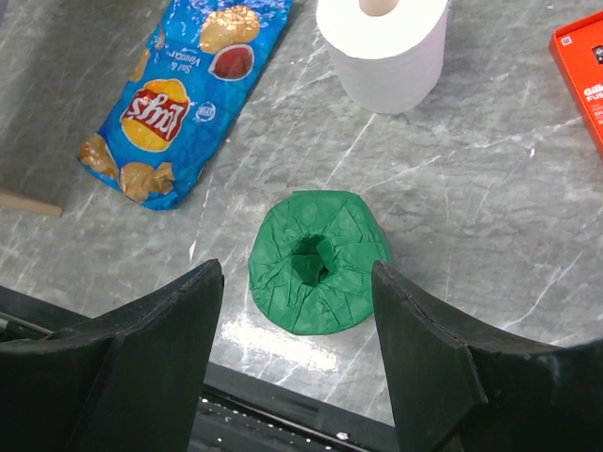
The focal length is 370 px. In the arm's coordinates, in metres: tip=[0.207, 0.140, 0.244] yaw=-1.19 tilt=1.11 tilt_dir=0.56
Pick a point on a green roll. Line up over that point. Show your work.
Green roll: pixel (321, 240)
Spot straight below the gripper: (358, 283)
Gap right in the picture: about -0.028 m
Gap up in the picture: about 0.032 m
Picture right, in the arm's axes = (cos(yaw), sin(yaw)) = (cos(-1.19), sin(-1.19)) = (0.372, -0.928)
Picture up, in the arm's axes = (-sin(yaw), cos(yaw)) = (0.928, 0.372)
Move = gap right * picture right + gap up * picture up = -0.028 * (0.372, -0.928) + 0.032 * (0.928, 0.372) = (0.019, 0.038) m
Target = tip + move = (0.207, 0.140) + (0.019, 0.038) = (0.226, 0.178) m
Length of the move = sqrt(0.019^2 + 0.038^2) = 0.042 m
Lined up to begin with (within 0.02 m)? 0.042 >= 0.02, so no
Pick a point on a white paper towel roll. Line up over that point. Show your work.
White paper towel roll: pixel (383, 42)
Spot straight below the gripper: (358, 283)
Gap right in the picture: about 0.023 m
Gap up in the picture: about 0.194 m
Picture right, in the arm's axes = (cos(yaw), sin(yaw)) = (cos(-1.19), sin(-1.19)) = (0.372, -0.928)
Picture up, in the arm's axes = (-sin(yaw), cos(yaw)) = (0.928, 0.372)
Move = gap right * picture right + gap up * picture up = 0.023 * (0.372, -0.928) + 0.194 * (0.928, 0.372) = (0.189, 0.051) m
Target = tip + move = (0.207, 0.140) + (0.189, 0.051) = (0.396, 0.191) m
Length of the move = sqrt(0.189^2 + 0.051^2) = 0.196 m
Lined up to begin with (within 0.02 m)? 0.196 >= 0.02, so no
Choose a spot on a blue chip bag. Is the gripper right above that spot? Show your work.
Blue chip bag: pixel (205, 54)
Spot straight below the gripper: (358, 283)
Gap right in the picture: about -0.204 m
Gap up in the picture: about 0.286 m
Picture right, in the arm's axes = (cos(yaw), sin(yaw)) = (cos(-1.19), sin(-1.19)) = (0.372, -0.928)
Picture up, in the arm's axes = (-sin(yaw), cos(yaw)) = (0.928, 0.372)
Move = gap right * picture right + gap up * picture up = -0.204 * (0.372, -0.928) + 0.286 * (0.928, 0.372) = (0.190, 0.296) m
Target = tip + move = (0.207, 0.140) + (0.190, 0.296) = (0.397, 0.436) m
Length of the move = sqrt(0.190^2 + 0.296^2) = 0.352 m
Lined up (within 0.02 m)? 0.352 >= 0.02, so no
